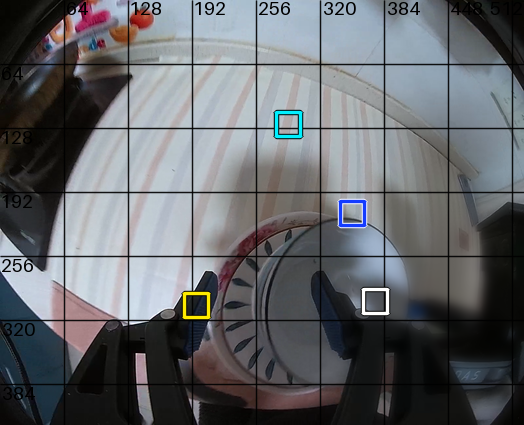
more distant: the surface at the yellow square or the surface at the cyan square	the surface at the cyan square
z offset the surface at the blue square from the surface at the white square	13.6 cm
